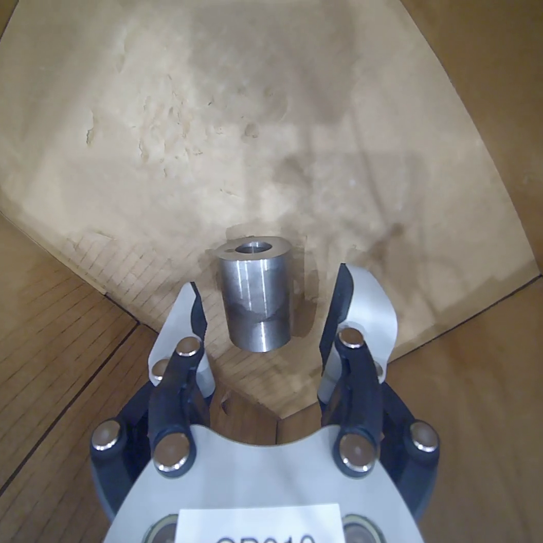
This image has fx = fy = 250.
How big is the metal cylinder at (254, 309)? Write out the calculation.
Real size ≈ 5.7 cm
Edges: (254, 237), (255, 352)
Apparent size = √((255 - 254)² + (352 - 237)²) = 115 px
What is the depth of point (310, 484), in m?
0.052
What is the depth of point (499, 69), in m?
0.074
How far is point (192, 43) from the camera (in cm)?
9.7
